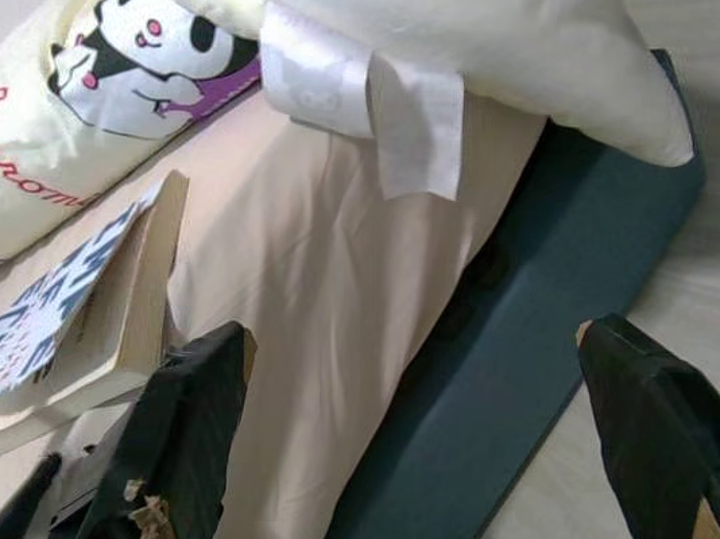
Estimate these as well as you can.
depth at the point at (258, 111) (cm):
34.0
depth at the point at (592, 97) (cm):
32.1
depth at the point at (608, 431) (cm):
9.4
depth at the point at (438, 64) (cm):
29.0
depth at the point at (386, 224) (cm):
34.5
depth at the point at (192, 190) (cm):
34.2
